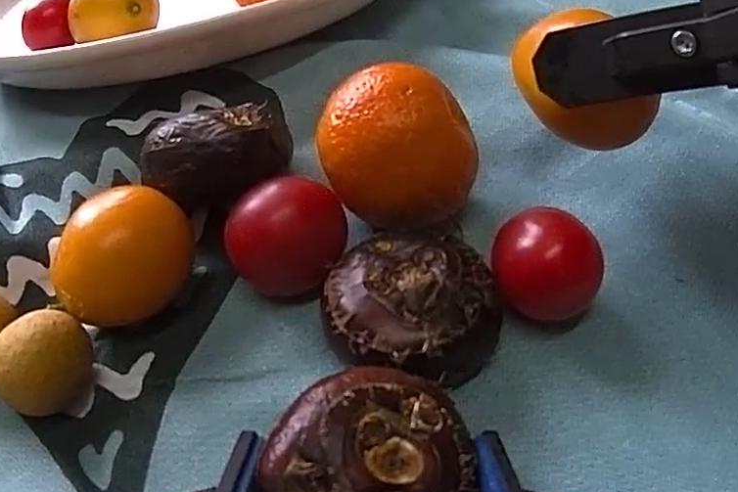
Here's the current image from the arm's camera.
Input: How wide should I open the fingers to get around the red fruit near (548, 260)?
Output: 29 mm
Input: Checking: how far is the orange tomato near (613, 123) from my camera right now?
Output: 141 mm
